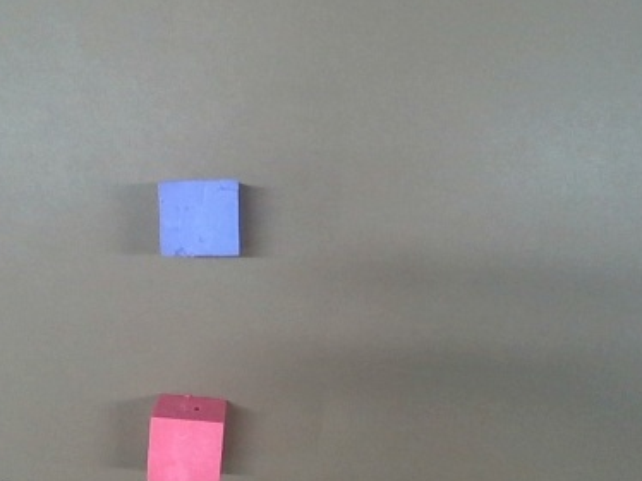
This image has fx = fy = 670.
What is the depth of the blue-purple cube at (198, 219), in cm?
51.7
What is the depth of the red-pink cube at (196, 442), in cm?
54.9
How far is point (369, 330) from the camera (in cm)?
59.2
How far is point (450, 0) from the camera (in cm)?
55.7
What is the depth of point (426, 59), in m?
0.563
